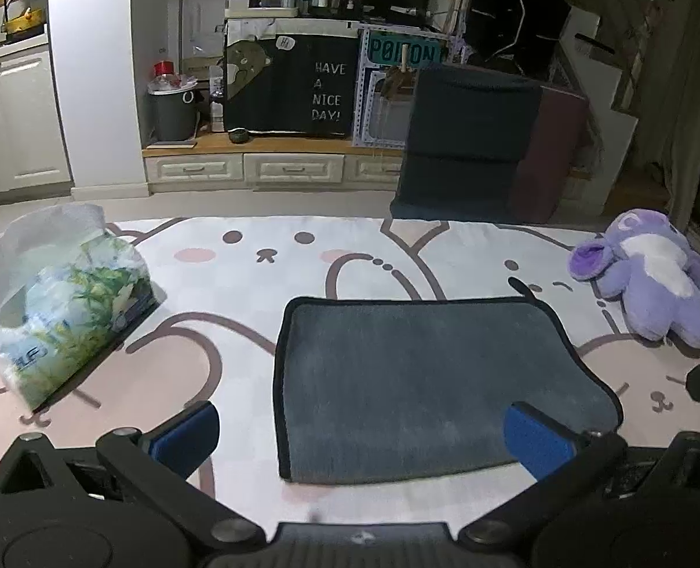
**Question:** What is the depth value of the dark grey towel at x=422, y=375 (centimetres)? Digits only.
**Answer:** 37.0

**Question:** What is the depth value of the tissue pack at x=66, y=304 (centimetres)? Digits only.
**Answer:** 31.1

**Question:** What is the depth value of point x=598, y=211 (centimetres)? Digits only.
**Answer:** 238.2

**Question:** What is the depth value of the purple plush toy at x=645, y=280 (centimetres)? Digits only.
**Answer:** 44.4

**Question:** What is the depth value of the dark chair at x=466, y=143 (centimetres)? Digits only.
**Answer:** 114.8

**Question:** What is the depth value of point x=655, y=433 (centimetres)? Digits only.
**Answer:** 34.1

